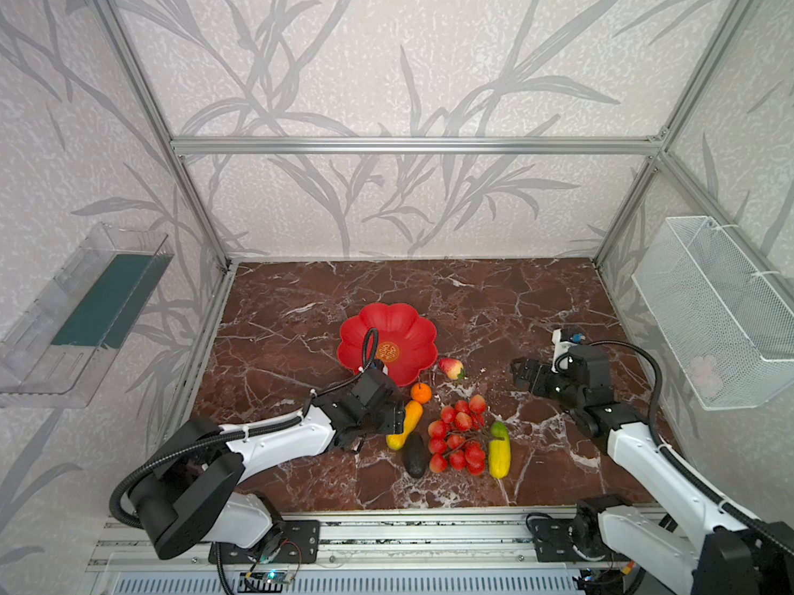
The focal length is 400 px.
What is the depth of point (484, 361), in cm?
101.4
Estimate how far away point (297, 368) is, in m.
0.997
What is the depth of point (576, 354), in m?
0.676
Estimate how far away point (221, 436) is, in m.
0.474
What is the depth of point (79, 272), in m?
0.714
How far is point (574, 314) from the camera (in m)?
1.114
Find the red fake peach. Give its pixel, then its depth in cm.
(454, 368), 94.9 cm
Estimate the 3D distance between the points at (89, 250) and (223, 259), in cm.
51.0
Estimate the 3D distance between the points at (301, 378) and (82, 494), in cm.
45.5
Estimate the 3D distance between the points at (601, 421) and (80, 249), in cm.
92.7
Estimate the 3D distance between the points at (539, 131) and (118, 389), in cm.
111.7
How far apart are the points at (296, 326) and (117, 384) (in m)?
0.415
